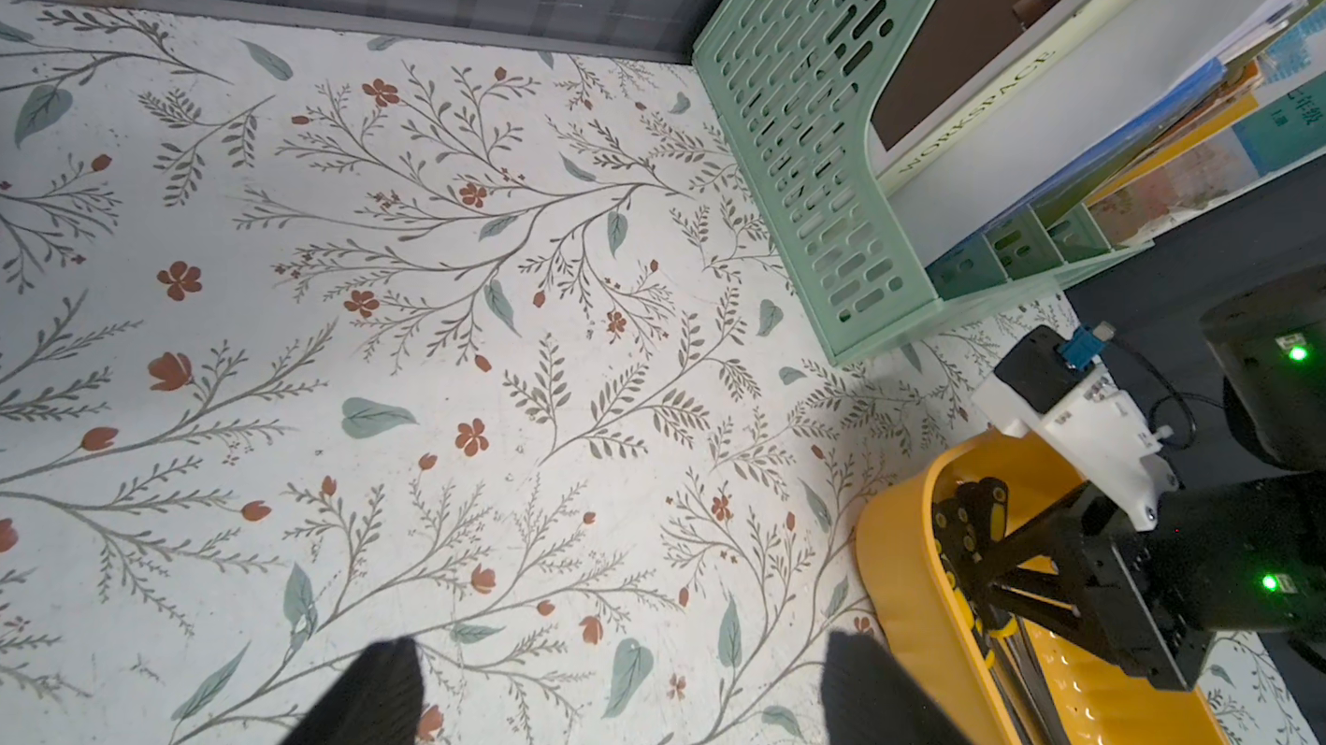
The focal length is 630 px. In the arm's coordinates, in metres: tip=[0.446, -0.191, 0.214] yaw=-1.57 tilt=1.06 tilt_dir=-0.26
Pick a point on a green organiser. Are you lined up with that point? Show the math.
Green organiser: pixel (811, 30)
Spot straight below the gripper: (409, 696)
Gap right in the picture ≈ 0.172 m
Gap up in the picture ≈ 0.337 m
Picture right, in the arm's axes = (cos(yaw), sin(yaw)) = (cos(-1.57), sin(-1.57)) = (0.001, -1.000)
Picture up, in the arm's axes = (-sin(yaw), cos(yaw)) = (1.000, 0.001)
Move = gap right × picture right + gap up × picture up = 0.172 × (0.001, -1.000) + 0.337 × (1.000, 0.001) = (0.337, -0.172) m
Goal = tip + move = (0.446, -0.191) + (0.337, -0.172) = (0.783, -0.363) m
Length of the move = √(0.337² + (-0.172)²) = 0.378 m
Lined up (within 0.02 m)? 0.378 ≥ 0.02, so no
